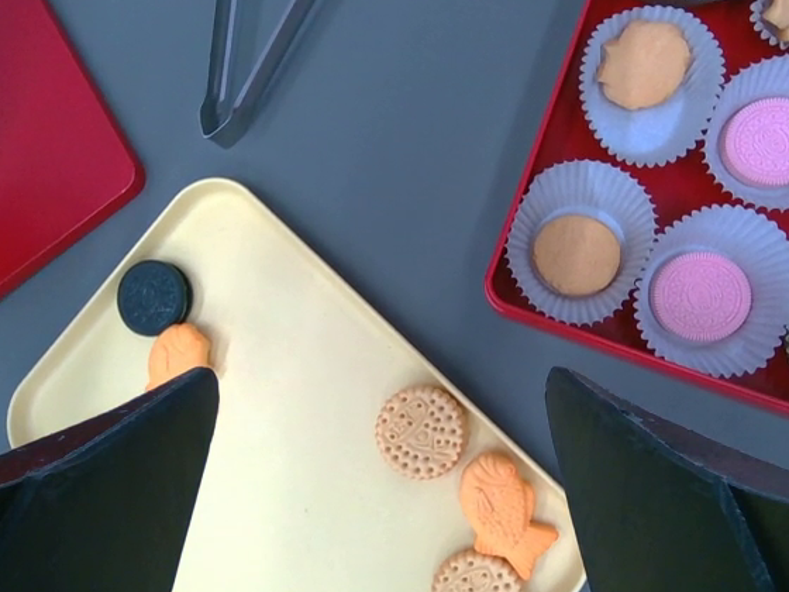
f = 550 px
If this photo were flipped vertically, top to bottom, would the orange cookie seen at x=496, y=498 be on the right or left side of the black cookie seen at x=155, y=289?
Right
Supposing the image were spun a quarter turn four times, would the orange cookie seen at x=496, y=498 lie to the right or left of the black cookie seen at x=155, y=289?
Right
